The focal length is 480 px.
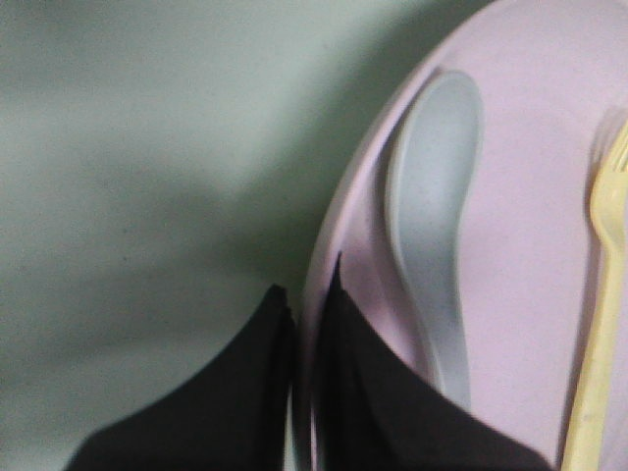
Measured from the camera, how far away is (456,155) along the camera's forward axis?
153mm

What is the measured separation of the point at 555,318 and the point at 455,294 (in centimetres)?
6.2

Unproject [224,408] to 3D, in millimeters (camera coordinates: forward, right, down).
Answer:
(68, -13, 27)

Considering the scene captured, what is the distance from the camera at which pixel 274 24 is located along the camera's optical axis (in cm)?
13.5

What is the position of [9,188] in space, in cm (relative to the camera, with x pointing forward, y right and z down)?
(10.8, -6.8, -0.6)

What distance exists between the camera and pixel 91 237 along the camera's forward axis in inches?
4.60

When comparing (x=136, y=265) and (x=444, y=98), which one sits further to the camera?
(x=444, y=98)

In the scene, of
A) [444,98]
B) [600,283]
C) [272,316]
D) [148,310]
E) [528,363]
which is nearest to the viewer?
[272,316]

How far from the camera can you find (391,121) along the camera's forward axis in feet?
0.445

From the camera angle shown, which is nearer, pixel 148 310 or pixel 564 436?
pixel 148 310

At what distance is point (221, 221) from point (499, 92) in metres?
0.106

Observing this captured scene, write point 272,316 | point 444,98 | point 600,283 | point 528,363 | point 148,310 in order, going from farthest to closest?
1. point 600,283
2. point 528,363
3. point 444,98
4. point 148,310
5. point 272,316

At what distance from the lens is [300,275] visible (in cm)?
14.5

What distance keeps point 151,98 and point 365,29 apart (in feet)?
0.226

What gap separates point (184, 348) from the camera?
130 millimetres

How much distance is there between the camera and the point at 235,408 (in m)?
0.068

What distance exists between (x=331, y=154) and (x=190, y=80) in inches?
1.81

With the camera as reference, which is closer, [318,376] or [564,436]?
[318,376]

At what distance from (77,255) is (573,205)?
0.600ft

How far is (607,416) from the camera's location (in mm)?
219

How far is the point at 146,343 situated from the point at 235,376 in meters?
0.056

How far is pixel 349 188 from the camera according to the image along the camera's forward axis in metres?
0.132

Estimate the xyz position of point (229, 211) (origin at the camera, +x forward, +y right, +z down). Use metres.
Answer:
(0.132, -0.024, -0.001)
